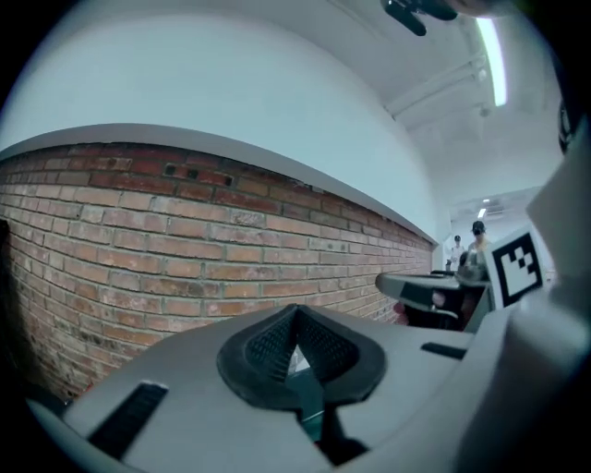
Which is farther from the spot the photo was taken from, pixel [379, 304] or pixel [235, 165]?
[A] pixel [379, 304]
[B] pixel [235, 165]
[A] pixel [379, 304]
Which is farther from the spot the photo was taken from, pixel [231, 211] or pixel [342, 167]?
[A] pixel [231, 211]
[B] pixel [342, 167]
[B] pixel [342, 167]
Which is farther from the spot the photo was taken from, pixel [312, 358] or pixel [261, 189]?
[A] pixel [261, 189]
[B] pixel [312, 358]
[A] pixel [261, 189]
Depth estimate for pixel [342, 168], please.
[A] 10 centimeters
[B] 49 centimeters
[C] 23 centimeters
[B] 49 centimeters
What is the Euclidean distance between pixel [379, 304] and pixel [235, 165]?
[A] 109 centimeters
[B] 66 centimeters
[A] 109 centimeters
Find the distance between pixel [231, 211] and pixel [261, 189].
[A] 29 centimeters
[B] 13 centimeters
[B] 13 centimeters
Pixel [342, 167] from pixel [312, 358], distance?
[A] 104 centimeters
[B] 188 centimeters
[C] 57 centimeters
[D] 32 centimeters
[C] 57 centimeters
